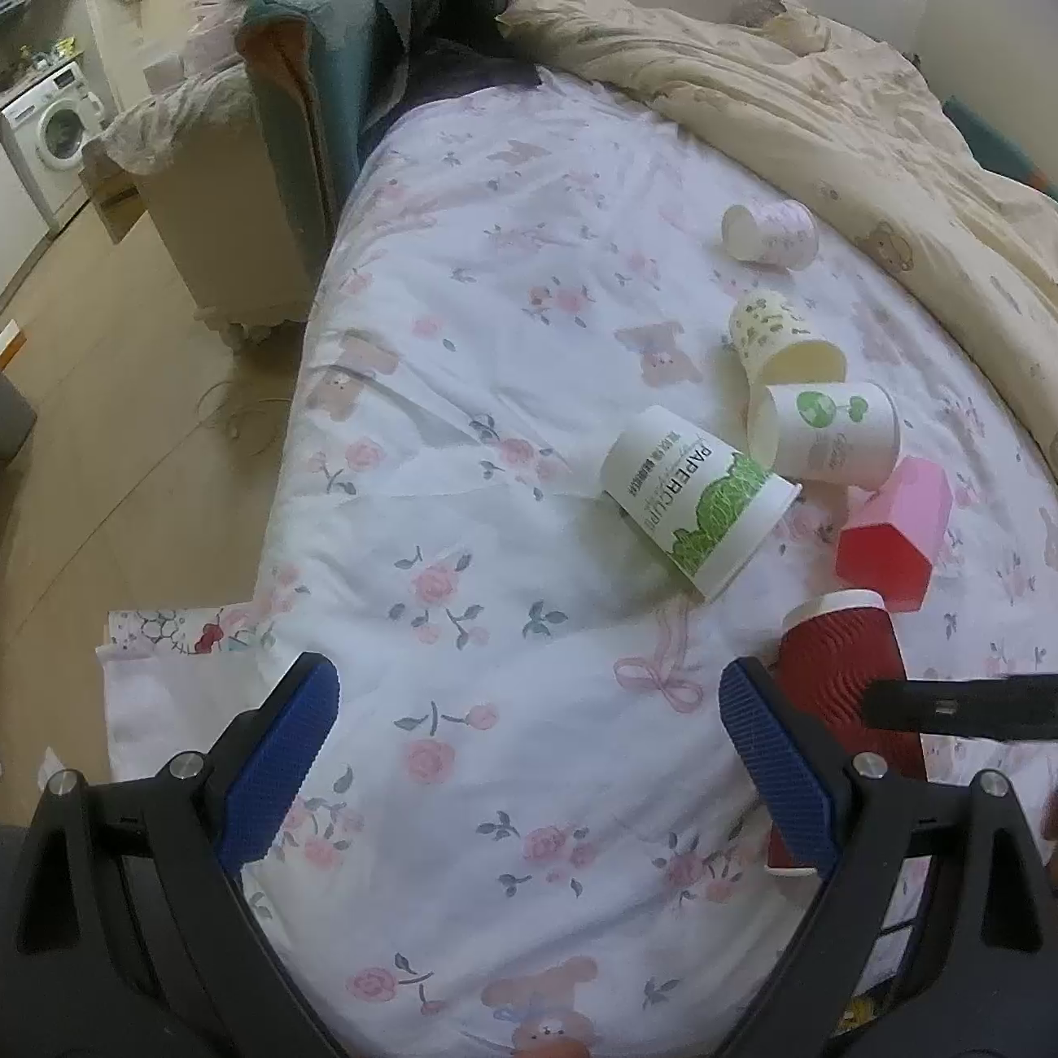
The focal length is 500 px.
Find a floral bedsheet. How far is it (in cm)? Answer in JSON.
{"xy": [518, 854], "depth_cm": 17.9}
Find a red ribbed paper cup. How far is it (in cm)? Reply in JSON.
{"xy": [840, 640], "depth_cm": 19.2}
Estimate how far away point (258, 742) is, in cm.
7.5
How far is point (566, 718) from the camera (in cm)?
21.1
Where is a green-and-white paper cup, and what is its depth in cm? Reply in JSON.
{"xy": [704, 501], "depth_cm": 20.4}
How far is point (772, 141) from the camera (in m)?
0.403
